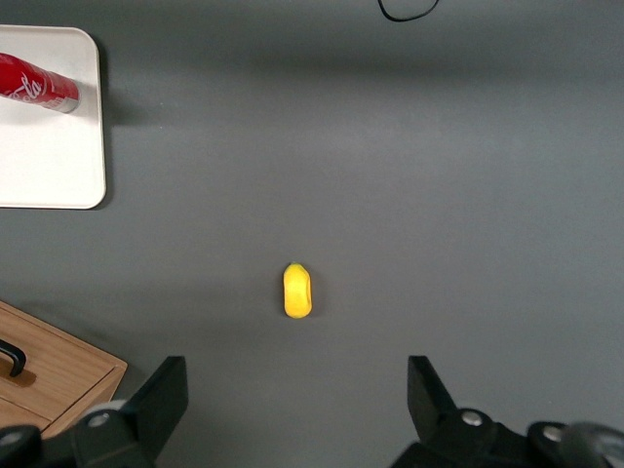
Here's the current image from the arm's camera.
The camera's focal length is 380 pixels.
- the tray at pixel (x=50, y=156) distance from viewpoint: 57 centimeters
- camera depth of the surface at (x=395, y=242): 61 centimeters
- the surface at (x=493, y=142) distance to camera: 59 centimeters
